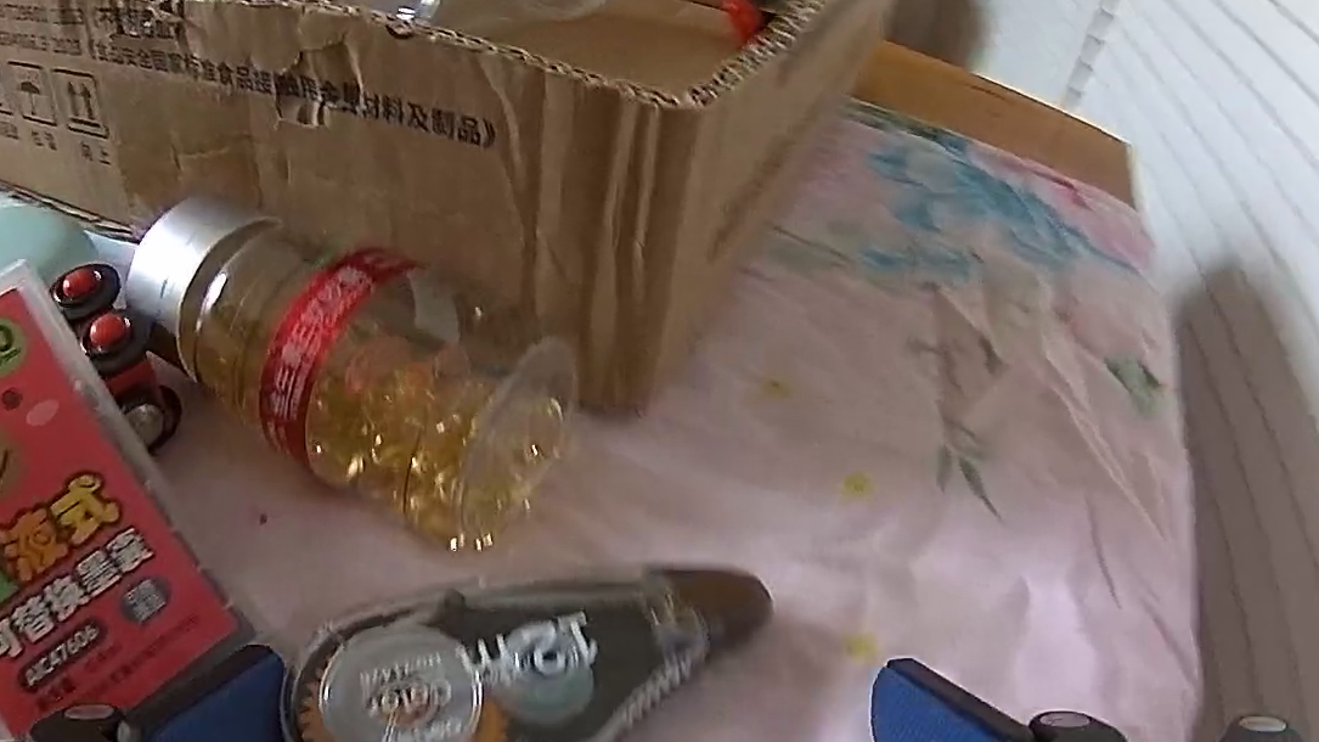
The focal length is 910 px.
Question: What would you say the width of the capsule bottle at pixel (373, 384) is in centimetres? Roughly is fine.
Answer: 4 cm.

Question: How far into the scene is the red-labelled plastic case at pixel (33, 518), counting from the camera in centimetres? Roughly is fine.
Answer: 13 cm.

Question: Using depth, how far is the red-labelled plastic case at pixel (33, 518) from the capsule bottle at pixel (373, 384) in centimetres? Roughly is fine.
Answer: 7 cm.

